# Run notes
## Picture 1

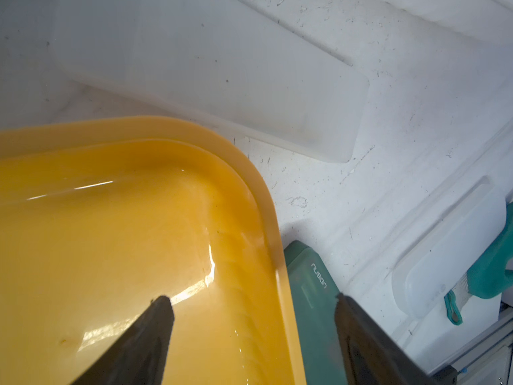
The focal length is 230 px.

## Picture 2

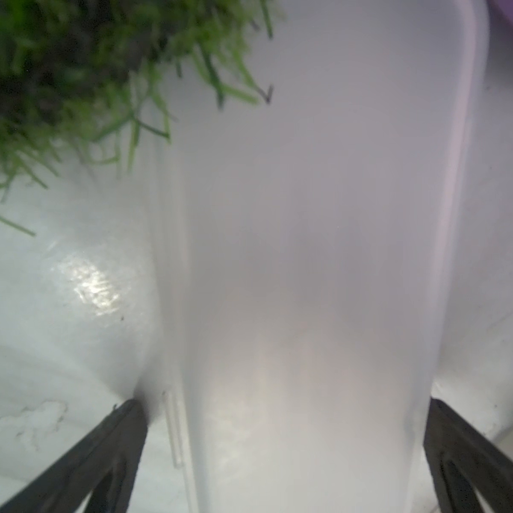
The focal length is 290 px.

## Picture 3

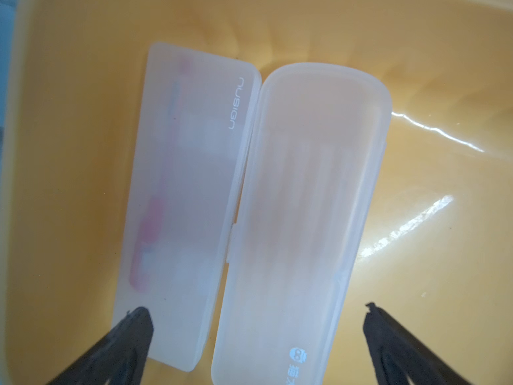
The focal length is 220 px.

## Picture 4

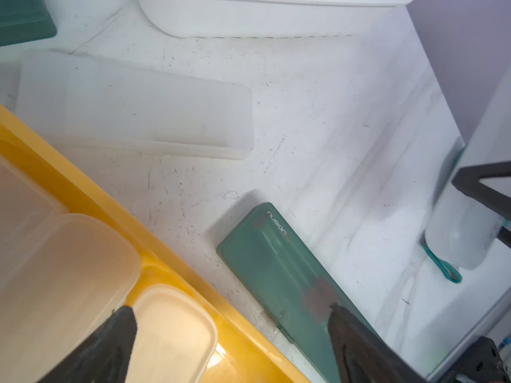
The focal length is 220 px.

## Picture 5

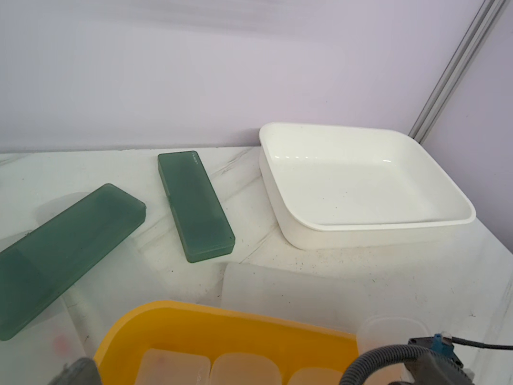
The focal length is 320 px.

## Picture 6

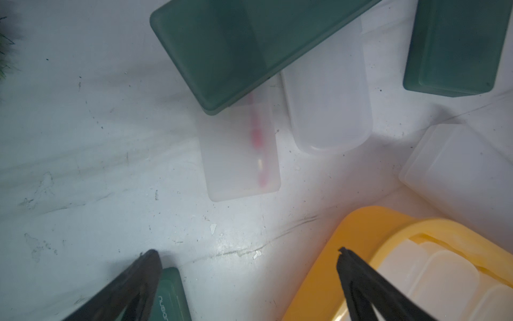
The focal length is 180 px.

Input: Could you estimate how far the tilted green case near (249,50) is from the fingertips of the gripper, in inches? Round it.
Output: 5 inches
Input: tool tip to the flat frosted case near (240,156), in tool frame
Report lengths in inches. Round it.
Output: 0 inches left, 0 inches up, 4 inches forward
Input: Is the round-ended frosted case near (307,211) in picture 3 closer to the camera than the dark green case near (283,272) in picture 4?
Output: yes
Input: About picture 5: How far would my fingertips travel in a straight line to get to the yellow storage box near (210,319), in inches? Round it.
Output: 9 inches
